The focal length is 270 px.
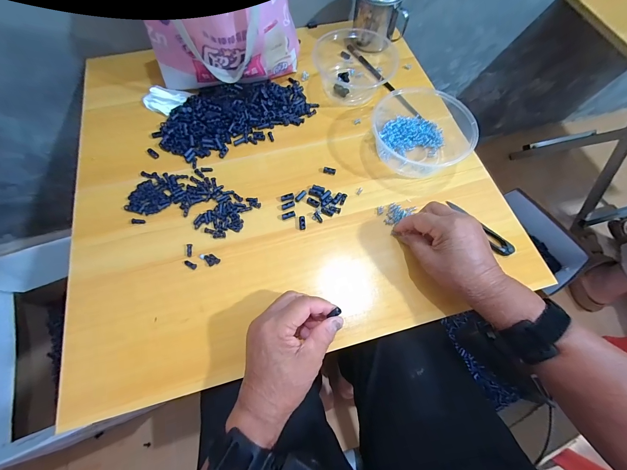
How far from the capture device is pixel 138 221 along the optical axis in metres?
0.373

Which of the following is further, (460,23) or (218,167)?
(460,23)

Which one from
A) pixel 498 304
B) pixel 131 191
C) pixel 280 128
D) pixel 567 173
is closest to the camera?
pixel 498 304

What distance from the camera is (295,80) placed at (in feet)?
1.587

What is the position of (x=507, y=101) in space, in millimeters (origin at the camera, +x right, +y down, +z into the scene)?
(626, -430, 875)

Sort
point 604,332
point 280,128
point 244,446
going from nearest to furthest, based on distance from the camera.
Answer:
point 244,446 → point 280,128 → point 604,332

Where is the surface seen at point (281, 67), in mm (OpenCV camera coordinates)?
(-54, -284, 461)

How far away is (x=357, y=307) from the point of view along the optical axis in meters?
0.339

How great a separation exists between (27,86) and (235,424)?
0.741 m

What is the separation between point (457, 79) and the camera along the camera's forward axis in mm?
747

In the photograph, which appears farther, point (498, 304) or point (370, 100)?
point (370, 100)

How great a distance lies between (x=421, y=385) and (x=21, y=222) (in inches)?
46.12

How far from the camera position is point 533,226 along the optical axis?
870 mm

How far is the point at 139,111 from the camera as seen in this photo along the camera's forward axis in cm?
45.1

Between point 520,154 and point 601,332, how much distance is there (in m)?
0.632

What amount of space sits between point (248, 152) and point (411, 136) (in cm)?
25.7

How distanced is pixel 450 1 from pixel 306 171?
1.762 ft

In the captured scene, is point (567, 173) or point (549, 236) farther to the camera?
point (567, 173)

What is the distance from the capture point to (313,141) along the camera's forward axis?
0.435 metres

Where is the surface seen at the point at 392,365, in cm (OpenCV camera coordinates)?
(10.2, 16.9, 35.2)

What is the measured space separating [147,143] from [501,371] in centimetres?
56.7

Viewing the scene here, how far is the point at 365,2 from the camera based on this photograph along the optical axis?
0.459 m

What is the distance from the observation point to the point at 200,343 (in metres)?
0.309
